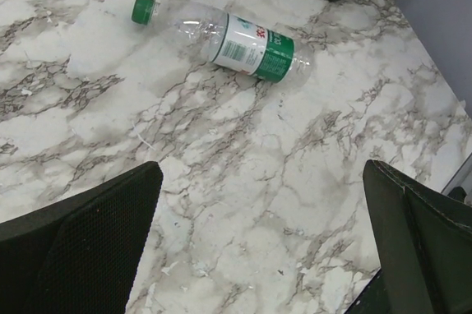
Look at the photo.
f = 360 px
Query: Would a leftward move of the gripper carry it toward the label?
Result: yes
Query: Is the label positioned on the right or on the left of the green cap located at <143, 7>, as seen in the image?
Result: right
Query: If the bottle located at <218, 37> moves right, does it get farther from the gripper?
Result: no
